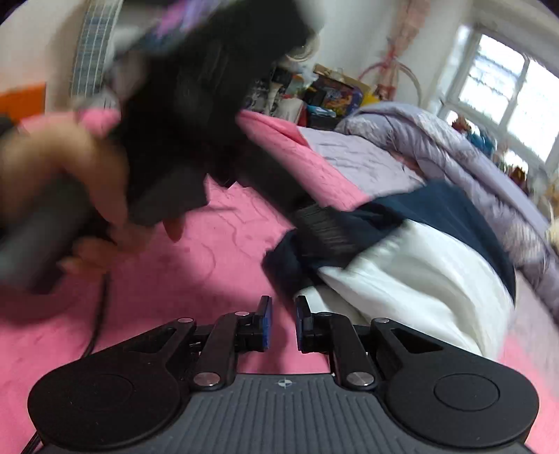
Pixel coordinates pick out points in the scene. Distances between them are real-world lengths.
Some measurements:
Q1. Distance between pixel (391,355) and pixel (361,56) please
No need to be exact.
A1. 108 in

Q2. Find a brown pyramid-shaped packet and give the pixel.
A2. No brown pyramid-shaped packet in this image

